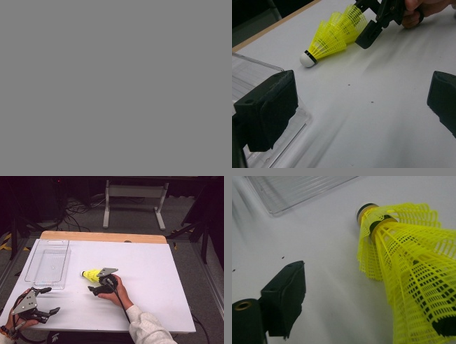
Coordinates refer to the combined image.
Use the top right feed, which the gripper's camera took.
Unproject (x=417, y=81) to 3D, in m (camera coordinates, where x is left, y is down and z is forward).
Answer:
(-0.100, -0.003, 0.202)

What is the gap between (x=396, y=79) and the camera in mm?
213

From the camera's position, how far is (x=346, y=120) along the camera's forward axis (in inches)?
7.29

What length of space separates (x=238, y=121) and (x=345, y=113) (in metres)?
0.14

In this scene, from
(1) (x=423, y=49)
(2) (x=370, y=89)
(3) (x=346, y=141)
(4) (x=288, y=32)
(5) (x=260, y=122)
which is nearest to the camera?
(5) (x=260, y=122)

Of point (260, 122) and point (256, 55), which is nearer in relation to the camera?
point (260, 122)

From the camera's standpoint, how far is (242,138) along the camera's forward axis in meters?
0.07

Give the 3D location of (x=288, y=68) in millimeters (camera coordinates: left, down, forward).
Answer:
(104, -28, 292)

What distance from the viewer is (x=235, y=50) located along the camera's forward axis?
17.78 inches

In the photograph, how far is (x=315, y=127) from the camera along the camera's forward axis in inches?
7.40

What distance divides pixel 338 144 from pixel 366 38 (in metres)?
0.15

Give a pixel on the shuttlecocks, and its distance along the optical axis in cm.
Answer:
[335,31], 26.7 cm

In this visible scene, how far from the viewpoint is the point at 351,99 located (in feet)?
0.68

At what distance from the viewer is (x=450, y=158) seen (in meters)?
0.13

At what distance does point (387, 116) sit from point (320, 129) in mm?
81

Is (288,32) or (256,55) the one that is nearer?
(256,55)

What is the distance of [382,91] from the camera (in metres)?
0.20

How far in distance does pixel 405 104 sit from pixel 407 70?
0.06 metres
